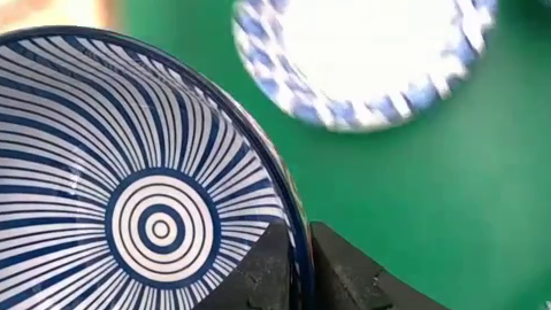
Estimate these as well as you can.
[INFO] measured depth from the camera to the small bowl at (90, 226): 15 cm
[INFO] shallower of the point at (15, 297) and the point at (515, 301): the point at (15, 297)
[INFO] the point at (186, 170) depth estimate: 14 cm
